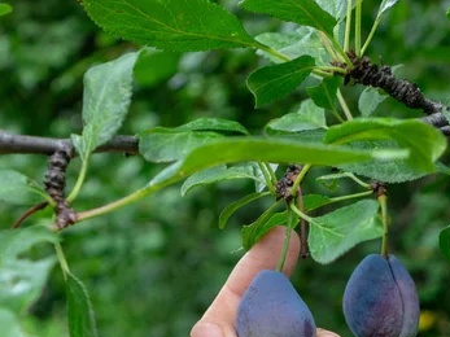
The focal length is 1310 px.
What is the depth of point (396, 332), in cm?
52.0
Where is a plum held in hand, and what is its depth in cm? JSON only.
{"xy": [276, 329], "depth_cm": 50.2}
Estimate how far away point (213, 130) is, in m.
0.47
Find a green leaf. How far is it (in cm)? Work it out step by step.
Location: (263, 154)
Endpoints: (147, 185), (403, 152)
Apparent size = √((403 - 147)² + (185 - 152)²) = 258 px
True size ≈ 7.6 cm
Distance from the camera = focal length · true size / apparent size = 1310 · 7.6 / 258 = 38.6 cm
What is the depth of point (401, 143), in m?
0.41
